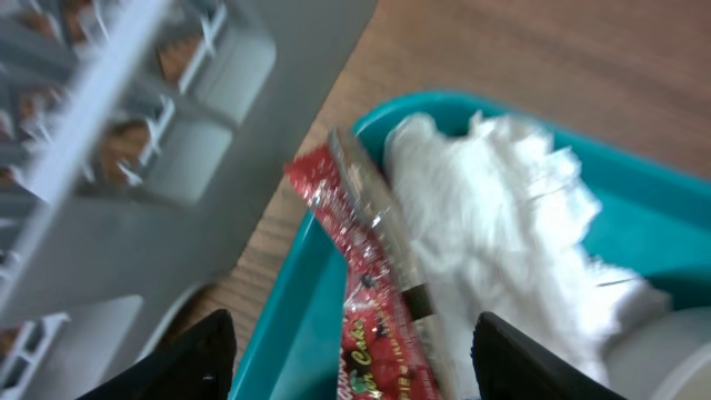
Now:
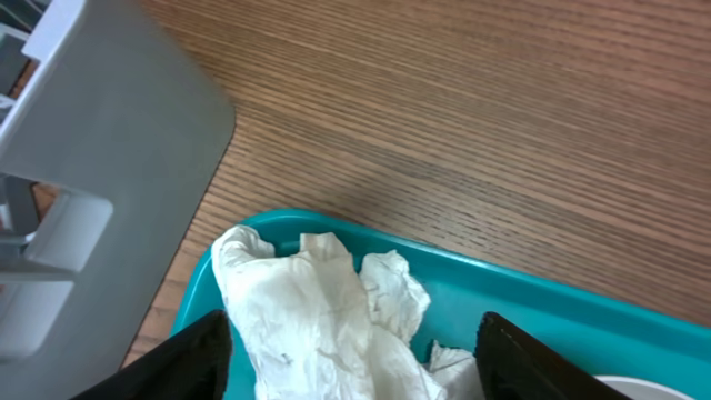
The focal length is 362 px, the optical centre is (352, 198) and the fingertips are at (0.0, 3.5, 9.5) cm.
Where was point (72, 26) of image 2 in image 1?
out of view
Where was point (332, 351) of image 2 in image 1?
[520, 247]
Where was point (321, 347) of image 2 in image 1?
[509, 240]
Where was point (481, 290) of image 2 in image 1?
[640, 201]
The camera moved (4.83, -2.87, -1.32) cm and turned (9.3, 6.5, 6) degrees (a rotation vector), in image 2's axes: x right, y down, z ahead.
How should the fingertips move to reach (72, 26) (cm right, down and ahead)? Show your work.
Same point in image 1: out of view, so can't triangulate
Depth by eye ≈ 10.3 cm
Right of the camera ≈ -8.1 cm
Down from the camera ≈ -5.0 cm
From the fingertips = (right, down, depth) - fingertips = (-8.1, -5.0, 10.3) - (0.0, 3.5, 9.5) = (-8.1, -8.5, 0.8) cm
Would closing now pinch that exact spot? no
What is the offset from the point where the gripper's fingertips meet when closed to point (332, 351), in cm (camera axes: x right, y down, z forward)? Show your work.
Same point in image 1: (520, 247)
Lens distortion: small
With the camera's turn undone = (520, 247) rotated by (-9.3, -6.5, -6) degrees = (484, 289)
Shift in x = 484 - 332 = 152 px
Pixels from centre = 484 - 352 = 132 px
Depth = (focal length * move right - pixels from centre * move ahead) / shift = (362 * 4.83 - 132 * (-1.32)) / 152 = (1748.46 - (-174.24)) / 152 = 1922.7 / 152 = 12.6 cm
Right of the camera = (x - centre x) * depth / focal length = (332 - 352) * 12.6 / 362 = -0.7 cm
Down from the camera = (y - centre y) * depth / focal length = (351 - 198) * 12.6 / 362 = 5.3 cm
From the fingertips = (right, down, depth) - fingertips = (-0.7, 5.3, 12.6) - (0.0, 3.5, 9.5) = (-0.7, 1.8, 3.1) cm
Would closing now pinch that exact spot? no
